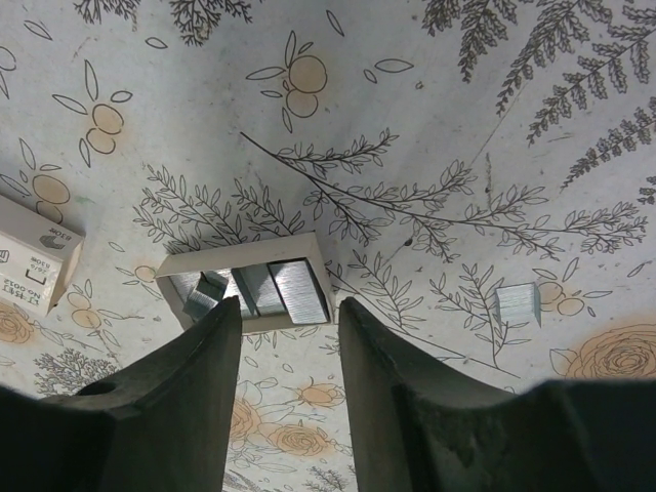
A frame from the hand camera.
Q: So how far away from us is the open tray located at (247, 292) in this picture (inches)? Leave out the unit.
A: 5.9
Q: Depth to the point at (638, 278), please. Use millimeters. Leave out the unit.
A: 148
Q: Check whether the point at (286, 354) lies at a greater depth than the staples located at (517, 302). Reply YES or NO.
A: YES
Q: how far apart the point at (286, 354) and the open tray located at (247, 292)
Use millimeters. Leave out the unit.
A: 43
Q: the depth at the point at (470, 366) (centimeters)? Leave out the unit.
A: 17.7
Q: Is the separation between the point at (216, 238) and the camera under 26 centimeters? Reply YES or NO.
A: YES
